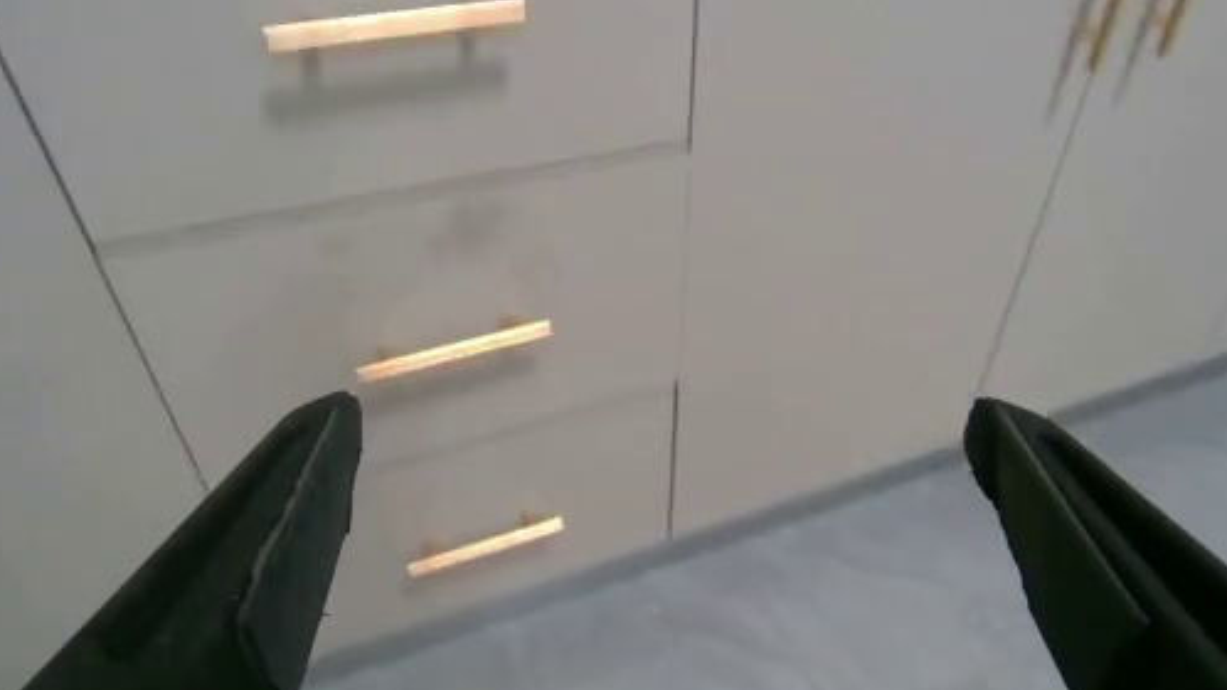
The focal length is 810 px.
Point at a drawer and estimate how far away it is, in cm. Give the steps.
Position in the image: (205, 129)
Opposite edges: (35, 119), (686, 119)
Size in pixels = 686 - 35 = 651 px
Actual size: about 39.6 cm
Distance = focal length * actual size / size in pixels = 810 * 39.6 / 651 = 49.3 cm
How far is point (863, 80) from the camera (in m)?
0.63
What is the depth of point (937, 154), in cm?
70.9
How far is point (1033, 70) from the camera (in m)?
0.69
